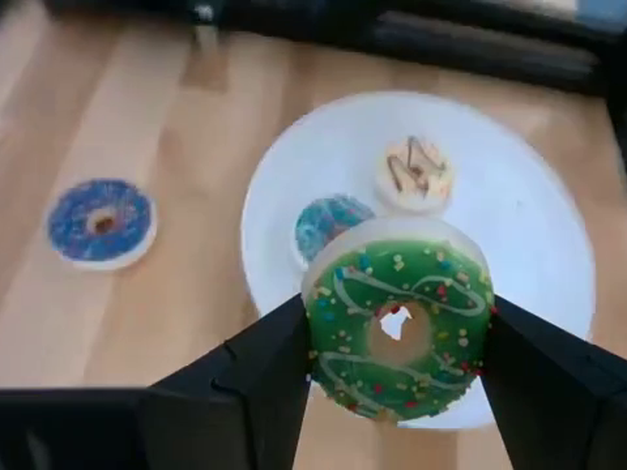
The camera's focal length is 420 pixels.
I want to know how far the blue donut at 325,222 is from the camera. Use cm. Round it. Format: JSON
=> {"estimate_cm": 23}
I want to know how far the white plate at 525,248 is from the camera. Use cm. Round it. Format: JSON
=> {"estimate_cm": 24}
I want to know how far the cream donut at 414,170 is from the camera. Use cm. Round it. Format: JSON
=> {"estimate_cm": 25}
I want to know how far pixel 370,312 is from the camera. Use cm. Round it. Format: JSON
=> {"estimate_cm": 9}
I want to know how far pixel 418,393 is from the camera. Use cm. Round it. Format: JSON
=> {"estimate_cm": 9}
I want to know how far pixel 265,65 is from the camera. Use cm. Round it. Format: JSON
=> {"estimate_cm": 31}
